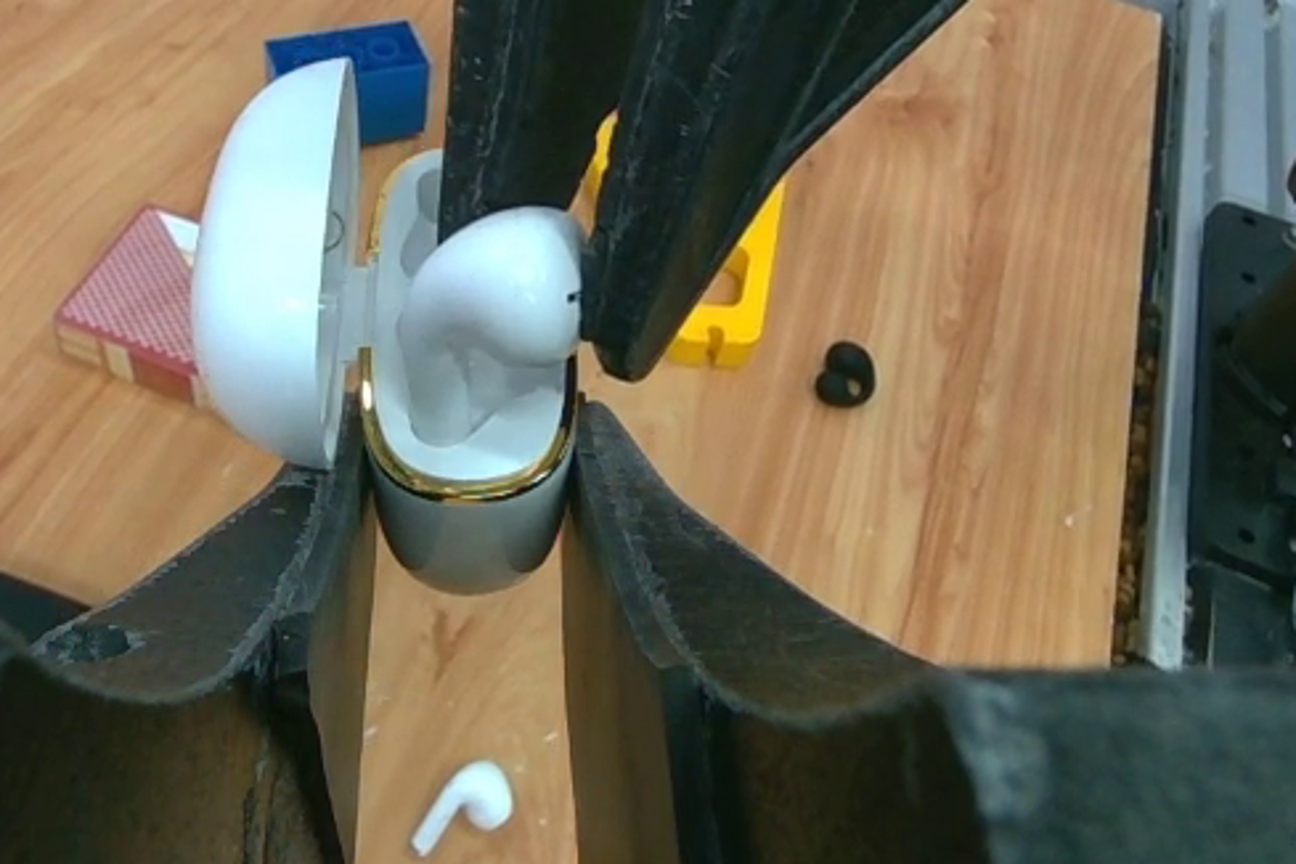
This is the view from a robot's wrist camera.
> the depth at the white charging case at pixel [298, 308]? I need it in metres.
approximately 0.11 m
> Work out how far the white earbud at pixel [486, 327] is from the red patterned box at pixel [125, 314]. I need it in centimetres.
approximately 33 cm
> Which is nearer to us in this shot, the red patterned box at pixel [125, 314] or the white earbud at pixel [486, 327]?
the white earbud
